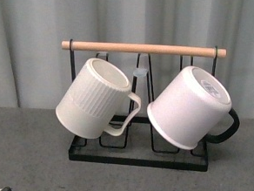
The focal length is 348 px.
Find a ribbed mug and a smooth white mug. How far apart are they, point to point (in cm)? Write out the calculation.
Ribbed mug: at (96, 101), depth: about 48.9 cm
Smooth white mug: at (190, 110), depth: about 46.4 cm
Gap in the image plane: about 12.9 cm
Depth gap = 48.9 - 46.4 = 2.5 cm
Total distance = sqrt(gap in the image plane^2 + depth gap^2) = sqrt(12.9^2 + 2.5^2) = 13.1 cm
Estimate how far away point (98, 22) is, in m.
0.646
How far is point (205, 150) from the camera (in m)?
0.575
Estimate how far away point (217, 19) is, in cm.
61.0
